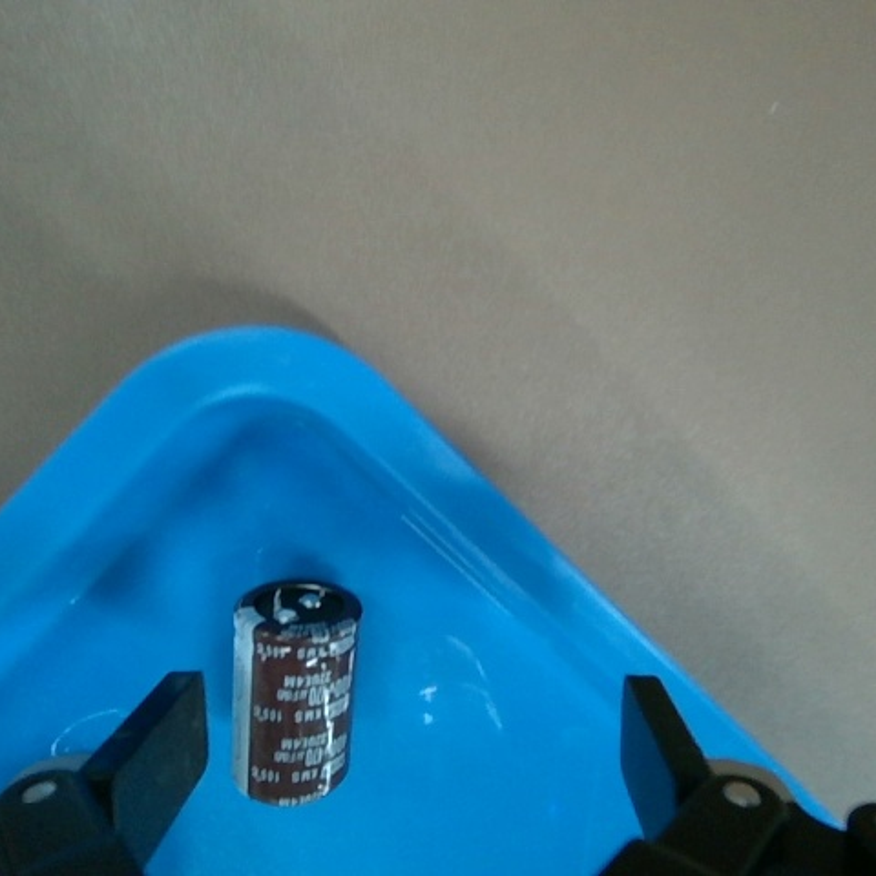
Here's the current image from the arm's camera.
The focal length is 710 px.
How should the jaws travel relative to themselves to get to the blue tray @ 256,457, in inches?
1.6 to the left, then 2.3 up, then 0.6 forward

What's the offset between my fingertips and the capacitor @ 296,628, per axis of my own frame, in inches?
1.0 to the left, then 0.8 up, then 0.1 back

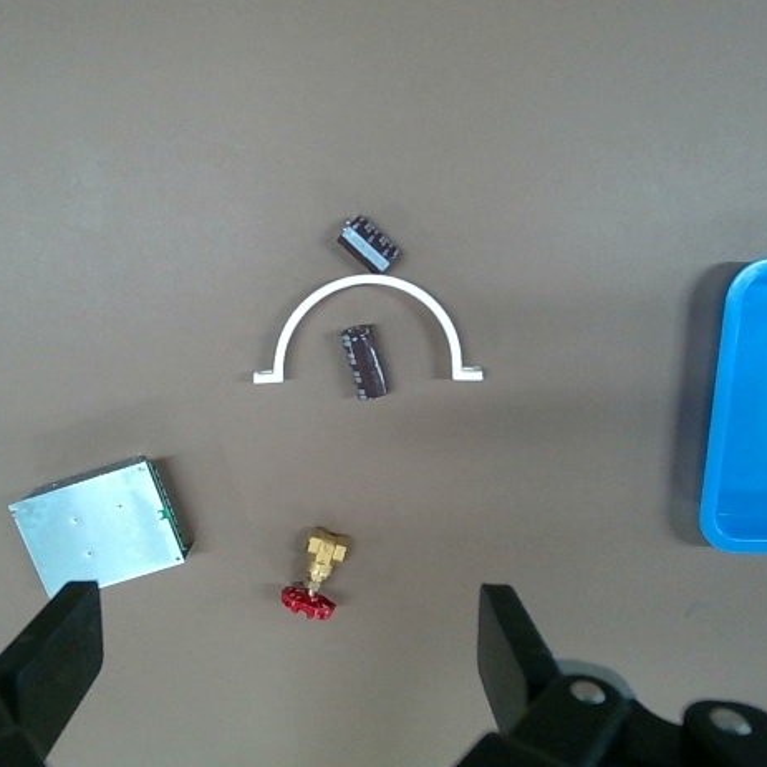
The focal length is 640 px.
How should the jaws travel relative to themselves to get to the white curved bracket @ 463,373, in inches?
4.9 to the right, then 1.2 up, then 15.7 forward

